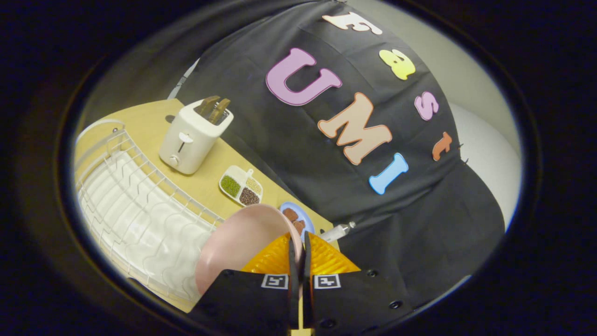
What distance is pixel (357, 127) from the camera at? Use millimetres.
756 mm

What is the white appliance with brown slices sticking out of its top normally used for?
Toasting bread

In this picture, how far from the camera is pixel (389, 181)? Use millimetres.
904 mm

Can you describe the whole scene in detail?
A fisheye view shows a pale yellow tabletop with a white toaster holding brown slices, a white wire rack and a small divided dish with green and dark contents. Behind them hangs a black cloth decorated with colorful letters. At the bottom, a gripper with yellow-orange parts and black-and-white markers is next to a round pink object.

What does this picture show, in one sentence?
A gripper's fisheye camera looks over a tabletop with kitchen items in front of a black cloth covered in colorful letters.

Can you tell how much farther the camera is from pixel (301, 70) than from pixel (200, 125)? Use millimetres.
299 mm

I'm trying to tell which is farther from the camera, pixel (212, 117) or the white toaster at (193, 135).
Pixel (212, 117)

